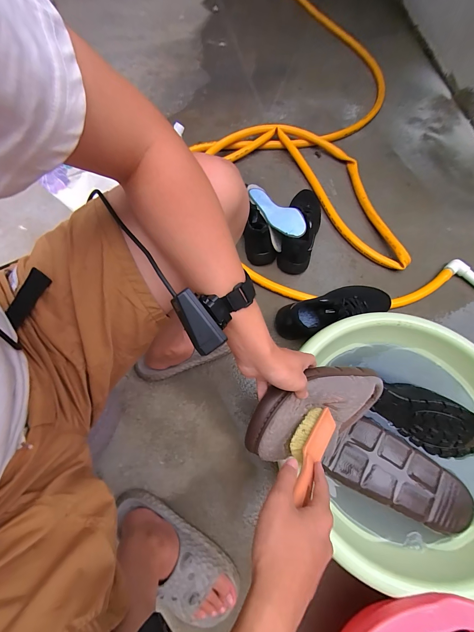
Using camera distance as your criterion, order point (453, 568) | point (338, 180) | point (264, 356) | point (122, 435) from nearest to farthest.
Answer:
point (264, 356) < point (453, 568) < point (122, 435) < point (338, 180)

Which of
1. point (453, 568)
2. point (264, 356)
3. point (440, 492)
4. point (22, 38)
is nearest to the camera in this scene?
point (22, 38)

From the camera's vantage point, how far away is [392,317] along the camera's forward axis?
1.961 ft

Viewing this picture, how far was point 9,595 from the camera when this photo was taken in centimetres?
24.6

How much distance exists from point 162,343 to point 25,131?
475 mm

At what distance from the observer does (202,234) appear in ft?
0.894

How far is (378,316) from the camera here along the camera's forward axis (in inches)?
23.59

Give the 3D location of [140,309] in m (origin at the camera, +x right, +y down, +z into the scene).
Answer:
(-0.128, -0.008, 0.363)

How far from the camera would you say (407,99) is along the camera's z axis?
1146mm

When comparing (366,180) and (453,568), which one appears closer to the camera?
(453,568)

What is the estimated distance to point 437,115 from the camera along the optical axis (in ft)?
3.672

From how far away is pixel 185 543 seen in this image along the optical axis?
0.542m

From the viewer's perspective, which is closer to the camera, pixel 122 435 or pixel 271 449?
pixel 271 449

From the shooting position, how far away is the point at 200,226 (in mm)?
269

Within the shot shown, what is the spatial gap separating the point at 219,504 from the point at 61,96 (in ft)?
2.325

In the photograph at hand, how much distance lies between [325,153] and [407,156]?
30.0 cm

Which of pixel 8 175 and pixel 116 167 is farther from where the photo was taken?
pixel 116 167

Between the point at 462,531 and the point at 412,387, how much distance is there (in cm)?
25.4

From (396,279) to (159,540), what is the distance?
2.873 ft

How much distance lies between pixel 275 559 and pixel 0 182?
0.358 metres

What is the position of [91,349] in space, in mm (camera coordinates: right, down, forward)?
(-192, 44, 358)

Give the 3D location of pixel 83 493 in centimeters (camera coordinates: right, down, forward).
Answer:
(-19.2, 22.2, 34.0)

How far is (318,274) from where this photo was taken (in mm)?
846
